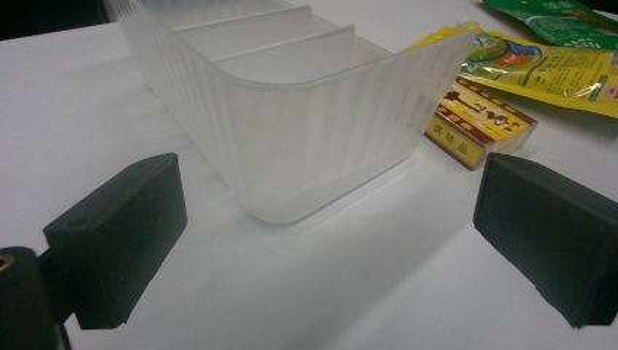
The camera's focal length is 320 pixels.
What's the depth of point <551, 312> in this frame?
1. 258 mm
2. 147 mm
2. 147 mm
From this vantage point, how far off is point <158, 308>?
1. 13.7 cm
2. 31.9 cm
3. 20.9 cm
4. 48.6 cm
1. 13.7 cm
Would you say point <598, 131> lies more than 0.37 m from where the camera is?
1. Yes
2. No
2. No
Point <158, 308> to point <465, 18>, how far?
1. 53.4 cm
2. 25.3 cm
1. 53.4 cm
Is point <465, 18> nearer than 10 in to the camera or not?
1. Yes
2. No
2. No
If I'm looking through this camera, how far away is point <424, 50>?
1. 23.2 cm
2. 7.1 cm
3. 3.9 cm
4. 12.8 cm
4. 12.8 cm
